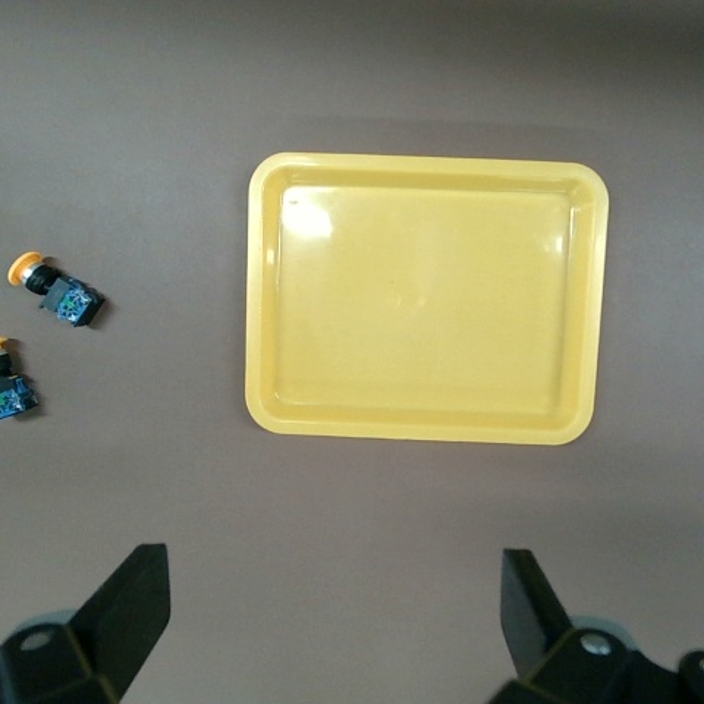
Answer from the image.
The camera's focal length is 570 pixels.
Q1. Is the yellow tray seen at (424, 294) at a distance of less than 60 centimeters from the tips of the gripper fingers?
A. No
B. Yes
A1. B

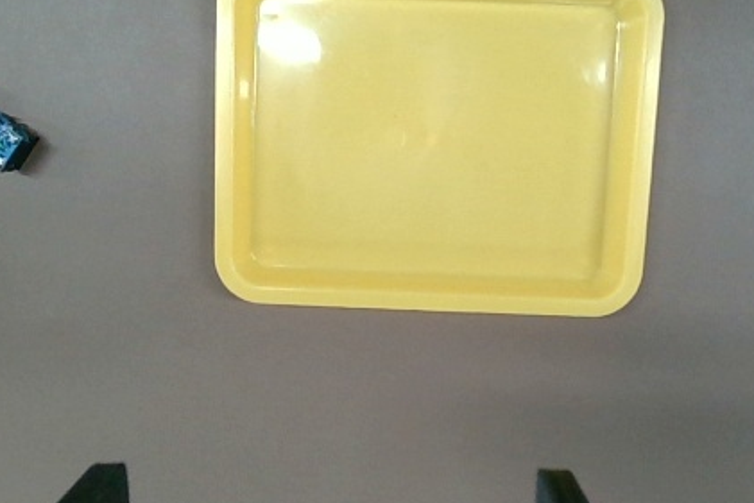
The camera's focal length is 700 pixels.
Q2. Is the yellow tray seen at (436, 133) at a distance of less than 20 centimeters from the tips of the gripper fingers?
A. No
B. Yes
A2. A

